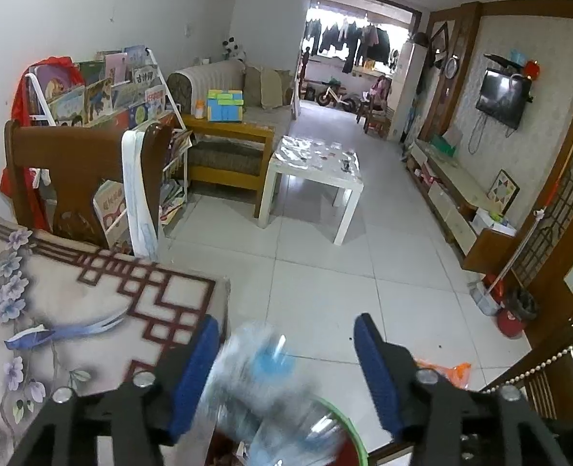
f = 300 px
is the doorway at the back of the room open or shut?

it's open, and you can see through to the area outside.

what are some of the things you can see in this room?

tables, wooden seats, books, a tv, hanging clothes

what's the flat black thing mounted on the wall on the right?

a tv

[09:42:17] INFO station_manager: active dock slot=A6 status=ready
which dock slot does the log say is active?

the active dock slot is A6.

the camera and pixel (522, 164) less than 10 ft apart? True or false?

true

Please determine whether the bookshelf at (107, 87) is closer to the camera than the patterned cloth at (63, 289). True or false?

false

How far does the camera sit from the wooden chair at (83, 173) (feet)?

1.4 ft

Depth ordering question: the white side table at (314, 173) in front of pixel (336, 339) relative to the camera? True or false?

false

